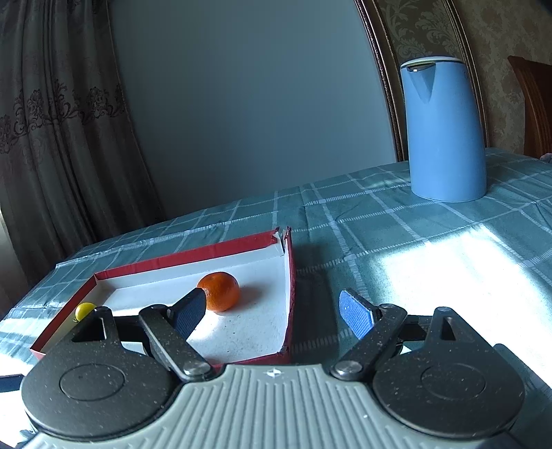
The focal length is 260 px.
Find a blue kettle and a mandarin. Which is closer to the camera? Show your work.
Blue kettle: pixel (443, 126), depth: about 30.0 cm
Mandarin: pixel (221, 287), depth: about 24.5 cm
Compare the depths: 24.5 < 30.0
Answer: mandarin
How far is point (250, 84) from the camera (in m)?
0.973
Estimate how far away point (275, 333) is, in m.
0.206
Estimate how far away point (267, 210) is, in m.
0.506
